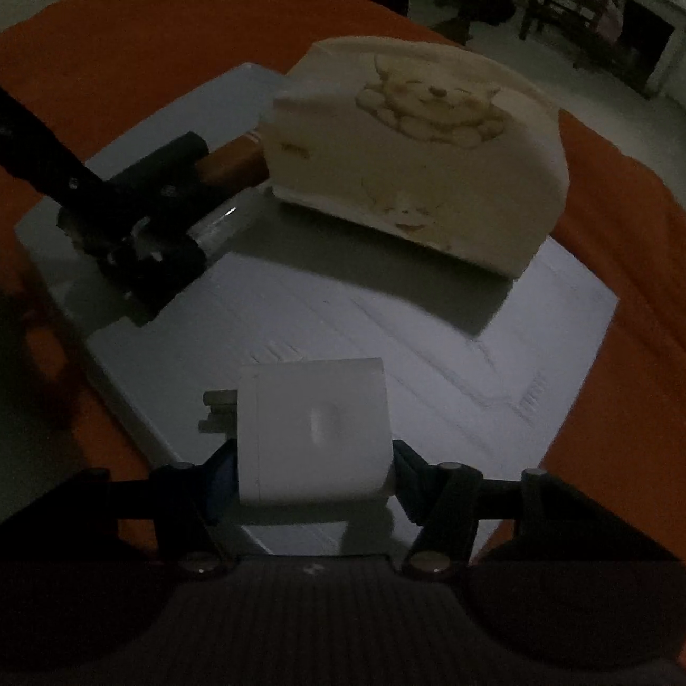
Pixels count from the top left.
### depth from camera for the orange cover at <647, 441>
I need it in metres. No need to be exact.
From the lens, the orange cover at <647, 441> is about 0.18 m away.

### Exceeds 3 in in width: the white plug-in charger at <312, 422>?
no

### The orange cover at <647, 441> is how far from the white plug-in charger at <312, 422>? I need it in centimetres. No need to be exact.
Between the white plug-in charger at <312, 422> and the orange cover at <647, 441>, the distance is 21 cm.

